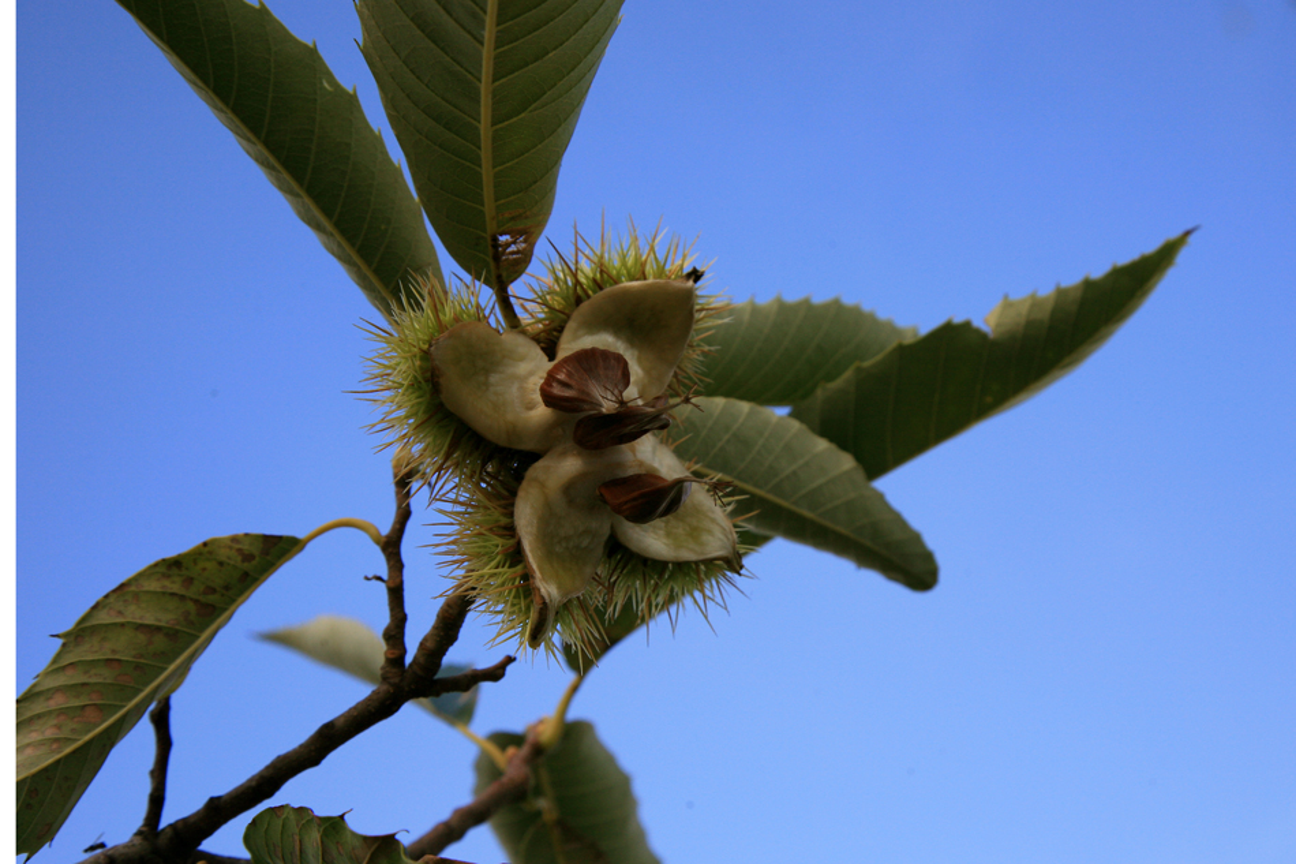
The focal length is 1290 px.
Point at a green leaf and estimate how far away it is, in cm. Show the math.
Pixel: (976, 367)
Edge pixels: (823, 436), (1186, 242)
Span in pixels = √((1186 - 823)² + (436 - 242)²) = 412 px
True span ≈ 9.8 cm
Distance from the camera = focal length × true span / span in pixels = 1290 × 9.8 / 412 = 30.7 cm
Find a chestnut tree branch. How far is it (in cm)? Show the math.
Pixel: (394, 576)
Edge pixels: (392, 680), (400, 459)
Span in pixels = √((400 - 392)² + (680 - 459)²) = 221 px
True span ≈ 4.8 cm
Distance from the camera = focal length × true span / span in pixels = 1290 × 4.8 / 221 = 28.0 cm
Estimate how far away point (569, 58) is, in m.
0.245
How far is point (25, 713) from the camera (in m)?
0.262
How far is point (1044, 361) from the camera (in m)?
0.305
